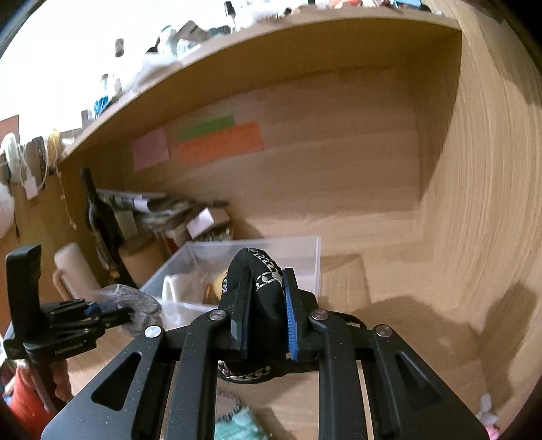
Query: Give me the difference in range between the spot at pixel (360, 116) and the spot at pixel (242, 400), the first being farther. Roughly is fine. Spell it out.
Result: Six inches
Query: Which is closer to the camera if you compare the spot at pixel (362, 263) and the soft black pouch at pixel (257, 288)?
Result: The soft black pouch at pixel (257, 288)
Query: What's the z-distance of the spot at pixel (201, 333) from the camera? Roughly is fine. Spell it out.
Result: Three inches
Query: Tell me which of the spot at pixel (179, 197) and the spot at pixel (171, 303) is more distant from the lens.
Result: The spot at pixel (179, 197)
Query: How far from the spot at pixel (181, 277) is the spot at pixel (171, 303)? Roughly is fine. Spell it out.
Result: Two inches
